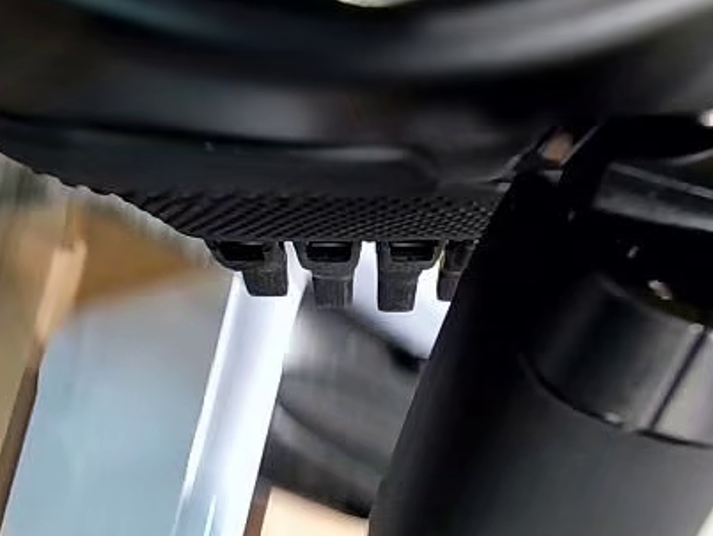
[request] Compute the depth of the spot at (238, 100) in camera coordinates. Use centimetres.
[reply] 5.4
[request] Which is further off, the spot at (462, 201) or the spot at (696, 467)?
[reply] spot at (462, 201)
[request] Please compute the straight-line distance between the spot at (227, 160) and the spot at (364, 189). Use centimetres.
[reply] 1.6
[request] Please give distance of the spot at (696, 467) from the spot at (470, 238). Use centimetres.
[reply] 5.3
